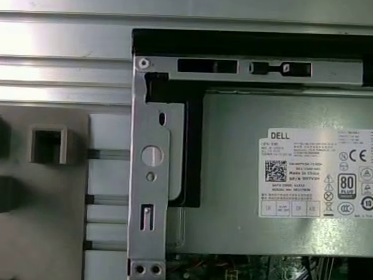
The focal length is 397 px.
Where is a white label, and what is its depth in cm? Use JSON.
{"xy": [323, 173], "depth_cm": 18.7}
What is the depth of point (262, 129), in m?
0.19
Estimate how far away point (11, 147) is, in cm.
34.2
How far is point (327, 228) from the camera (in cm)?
18.7
